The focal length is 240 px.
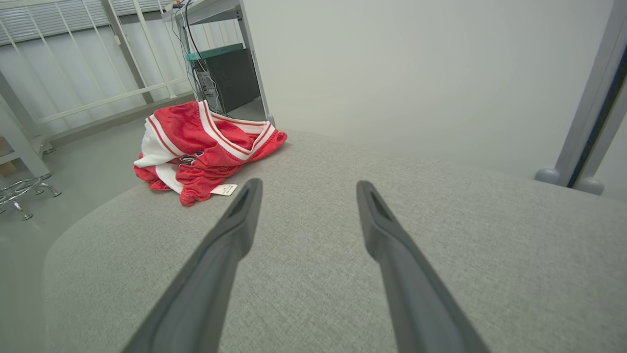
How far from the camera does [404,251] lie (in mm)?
70

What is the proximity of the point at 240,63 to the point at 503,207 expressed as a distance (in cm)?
236.3

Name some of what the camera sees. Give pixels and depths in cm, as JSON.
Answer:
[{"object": "garment", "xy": [201, 147], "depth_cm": 34.8}]

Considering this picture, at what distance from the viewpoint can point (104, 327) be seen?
0.681 feet

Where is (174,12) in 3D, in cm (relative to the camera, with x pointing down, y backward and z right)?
(-109.5, -158.7, -93.3)

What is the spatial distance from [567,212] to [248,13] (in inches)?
40.62

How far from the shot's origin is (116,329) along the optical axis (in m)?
0.20

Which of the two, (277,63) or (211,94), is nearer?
(277,63)

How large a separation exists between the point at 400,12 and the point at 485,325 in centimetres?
62.9

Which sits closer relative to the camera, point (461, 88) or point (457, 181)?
point (457, 181)

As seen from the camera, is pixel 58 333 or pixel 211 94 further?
pixel 211 94

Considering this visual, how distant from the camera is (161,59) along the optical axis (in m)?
2.63

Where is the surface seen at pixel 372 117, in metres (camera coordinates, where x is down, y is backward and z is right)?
(-0.175, -0.736, 0.186)

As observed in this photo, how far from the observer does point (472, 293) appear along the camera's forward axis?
0.17m

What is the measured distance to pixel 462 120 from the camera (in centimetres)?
56.4

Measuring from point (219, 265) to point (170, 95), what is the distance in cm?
333.4

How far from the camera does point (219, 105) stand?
6.886ft

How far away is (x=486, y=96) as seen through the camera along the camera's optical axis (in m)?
0.51
